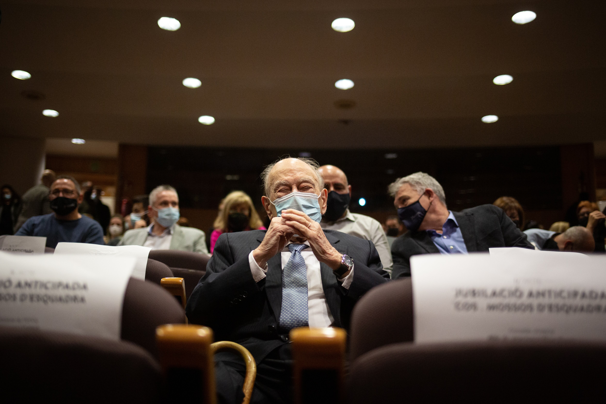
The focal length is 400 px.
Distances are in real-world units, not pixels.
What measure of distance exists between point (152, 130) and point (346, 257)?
6.78 metres

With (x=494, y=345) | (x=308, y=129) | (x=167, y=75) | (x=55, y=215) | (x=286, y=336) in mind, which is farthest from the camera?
(x=308, y=129)

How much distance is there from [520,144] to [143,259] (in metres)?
8.25

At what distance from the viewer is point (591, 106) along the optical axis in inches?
230

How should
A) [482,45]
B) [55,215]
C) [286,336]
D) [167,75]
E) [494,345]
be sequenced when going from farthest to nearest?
[167,75]
[482,45]
[55,215]
[286,336]
[494,345]

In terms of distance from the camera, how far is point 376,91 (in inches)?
215

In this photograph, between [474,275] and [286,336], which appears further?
[286,336]

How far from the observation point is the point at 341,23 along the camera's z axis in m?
3.87

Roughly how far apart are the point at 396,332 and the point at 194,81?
498 cm

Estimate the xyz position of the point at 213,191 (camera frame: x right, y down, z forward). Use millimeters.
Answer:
(-1932, -234, 8703)

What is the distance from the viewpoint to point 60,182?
3.43 m

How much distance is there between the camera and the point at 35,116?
6.70 meters

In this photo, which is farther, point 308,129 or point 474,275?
point 308,129

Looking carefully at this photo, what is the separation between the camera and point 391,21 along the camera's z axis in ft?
12.6

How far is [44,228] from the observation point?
3.31m

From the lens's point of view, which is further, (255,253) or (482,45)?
(482,45)

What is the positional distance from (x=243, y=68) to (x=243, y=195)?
1.56 metres

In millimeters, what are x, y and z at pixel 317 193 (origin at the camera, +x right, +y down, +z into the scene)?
(69, -39, 1907)

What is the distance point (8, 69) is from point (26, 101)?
123cm

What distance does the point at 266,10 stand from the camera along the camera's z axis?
3723mm

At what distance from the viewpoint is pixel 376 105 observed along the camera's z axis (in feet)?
19.7

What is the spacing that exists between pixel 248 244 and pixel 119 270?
0.90 metres

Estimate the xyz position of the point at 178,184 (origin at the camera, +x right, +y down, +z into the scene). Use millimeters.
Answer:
(-2668, -372, 8633)
